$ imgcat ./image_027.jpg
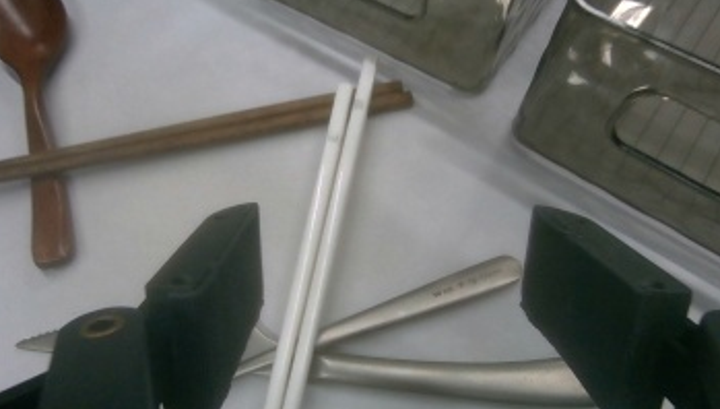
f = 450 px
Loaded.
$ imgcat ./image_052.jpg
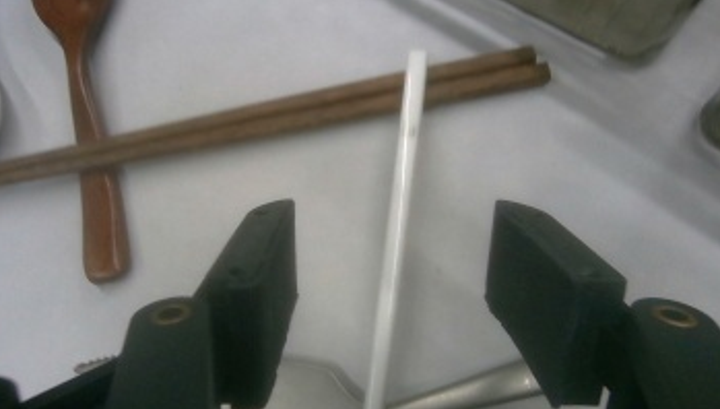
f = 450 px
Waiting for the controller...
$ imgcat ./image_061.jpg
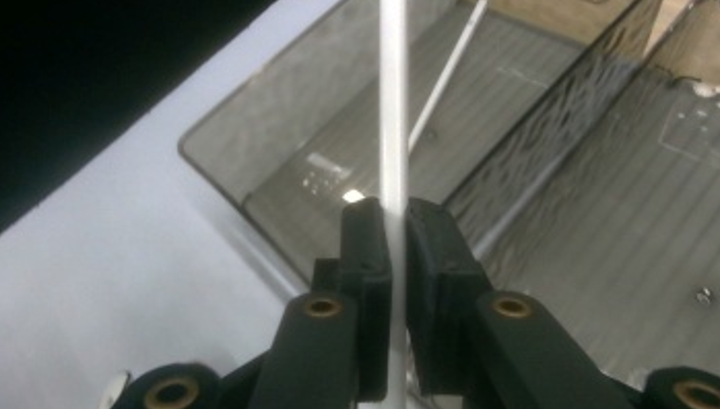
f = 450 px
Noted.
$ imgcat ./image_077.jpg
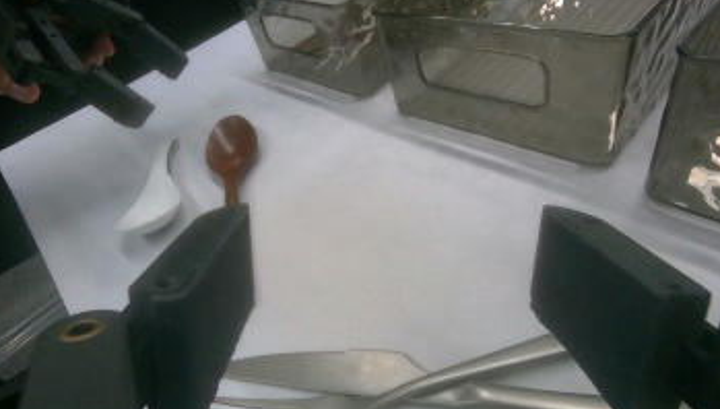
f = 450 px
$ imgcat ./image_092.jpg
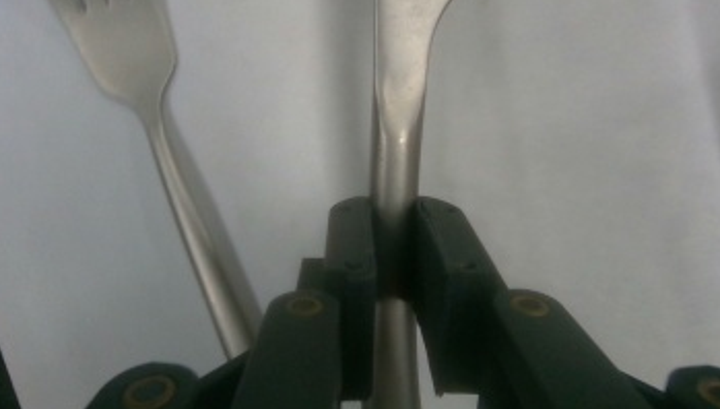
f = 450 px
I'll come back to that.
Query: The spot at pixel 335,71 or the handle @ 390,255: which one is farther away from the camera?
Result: the spot at pixel 335,71
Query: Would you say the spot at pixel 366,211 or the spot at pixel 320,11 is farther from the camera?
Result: My answer is the spot at pixel 320,11.
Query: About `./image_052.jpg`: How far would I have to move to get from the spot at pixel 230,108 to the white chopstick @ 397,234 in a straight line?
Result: approx 0.087 m
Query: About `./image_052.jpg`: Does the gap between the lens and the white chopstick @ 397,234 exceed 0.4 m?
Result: no
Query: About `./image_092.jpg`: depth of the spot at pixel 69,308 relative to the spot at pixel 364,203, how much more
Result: About 0.029 m.
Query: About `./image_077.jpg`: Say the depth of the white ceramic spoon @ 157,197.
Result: That's 0.315 m.
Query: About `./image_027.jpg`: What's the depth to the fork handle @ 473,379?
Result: Depth: 0.165 m.
